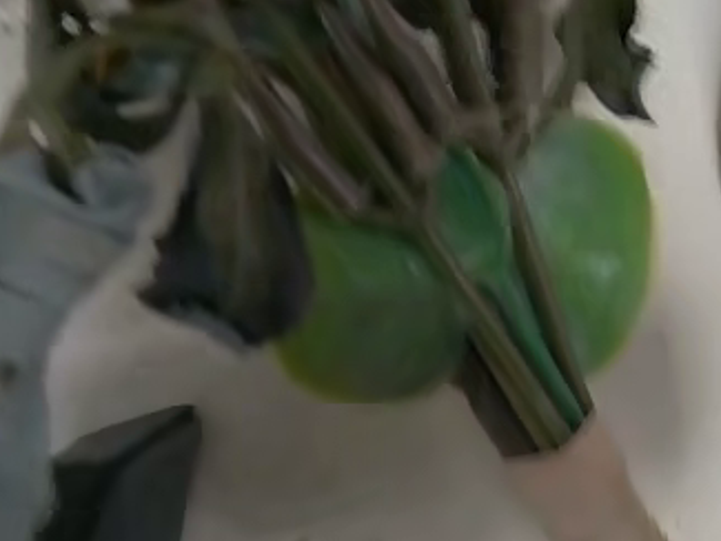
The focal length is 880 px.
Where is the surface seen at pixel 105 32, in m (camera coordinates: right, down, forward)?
(-0.022, -0.020, 0.078)

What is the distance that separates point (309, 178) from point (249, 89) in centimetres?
1.0

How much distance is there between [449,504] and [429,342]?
3.1 centimetres

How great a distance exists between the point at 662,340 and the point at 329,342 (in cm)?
5.7

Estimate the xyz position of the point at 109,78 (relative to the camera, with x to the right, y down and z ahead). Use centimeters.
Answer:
(-2.1, -1.6, 7.8)

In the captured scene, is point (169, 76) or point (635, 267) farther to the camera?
point (635, 267)

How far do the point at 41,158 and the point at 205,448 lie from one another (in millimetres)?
47

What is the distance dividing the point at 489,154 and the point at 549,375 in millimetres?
25

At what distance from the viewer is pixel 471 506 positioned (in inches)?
4.49

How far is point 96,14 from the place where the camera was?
0.257 ft

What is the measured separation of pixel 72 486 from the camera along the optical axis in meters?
0.077

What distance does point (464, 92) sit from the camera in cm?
8.9

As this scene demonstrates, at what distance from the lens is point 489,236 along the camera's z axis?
0.300 ft

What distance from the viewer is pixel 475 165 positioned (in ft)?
0.298

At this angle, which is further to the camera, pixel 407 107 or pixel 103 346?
pixel 103 346

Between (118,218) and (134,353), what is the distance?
3.7 cm

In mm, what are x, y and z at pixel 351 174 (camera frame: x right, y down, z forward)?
(-1, -9, 86)

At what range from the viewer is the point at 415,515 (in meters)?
0.112

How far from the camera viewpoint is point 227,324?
0.238 ft

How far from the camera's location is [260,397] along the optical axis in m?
0.109
